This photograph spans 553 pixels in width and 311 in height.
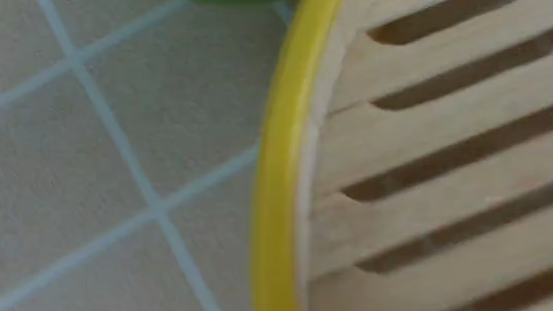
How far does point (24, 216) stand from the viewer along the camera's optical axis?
0.22 m

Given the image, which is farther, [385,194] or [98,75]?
[98,75]

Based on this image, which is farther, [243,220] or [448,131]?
[243,220]

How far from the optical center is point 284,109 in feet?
0.47

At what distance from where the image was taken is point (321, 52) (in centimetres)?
14.5

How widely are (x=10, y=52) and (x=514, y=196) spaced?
0.413 feet

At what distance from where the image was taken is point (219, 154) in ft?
0.70

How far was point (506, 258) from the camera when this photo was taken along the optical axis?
0.524 feet

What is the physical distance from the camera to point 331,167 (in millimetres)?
168

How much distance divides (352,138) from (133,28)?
76 mm

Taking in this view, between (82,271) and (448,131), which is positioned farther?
(82,271)

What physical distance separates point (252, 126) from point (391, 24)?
51 millimetres

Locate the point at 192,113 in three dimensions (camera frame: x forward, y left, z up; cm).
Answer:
(21.6, 2.0, 1.0)

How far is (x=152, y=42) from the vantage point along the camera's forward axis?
8.68 inches

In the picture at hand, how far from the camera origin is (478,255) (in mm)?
161

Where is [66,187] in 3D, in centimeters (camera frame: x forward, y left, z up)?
(21.6, 4.8, -0.7)

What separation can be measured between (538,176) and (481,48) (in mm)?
26

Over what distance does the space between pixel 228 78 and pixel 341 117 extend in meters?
0.05

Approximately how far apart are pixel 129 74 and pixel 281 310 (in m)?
0.10

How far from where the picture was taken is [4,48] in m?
0.22

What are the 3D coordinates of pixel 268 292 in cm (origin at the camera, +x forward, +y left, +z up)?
(13.9, 0.1, -2.0)
